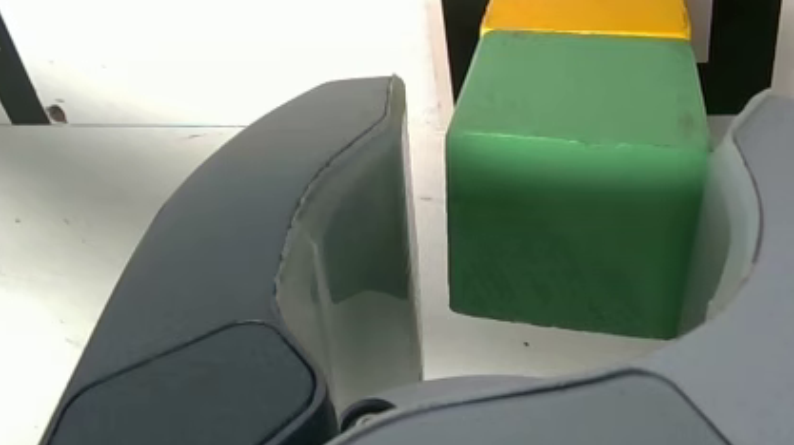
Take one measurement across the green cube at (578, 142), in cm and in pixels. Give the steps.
Physical size: about 5.2 cm
Edge pixels: (556, 326), (591, 36)
Size in the image = sqrt((591 - 556)^2 + (326 - 36)^2) = 292 px
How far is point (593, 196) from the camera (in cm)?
10.8
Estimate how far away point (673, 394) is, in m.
0.059
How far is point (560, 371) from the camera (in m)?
0.306
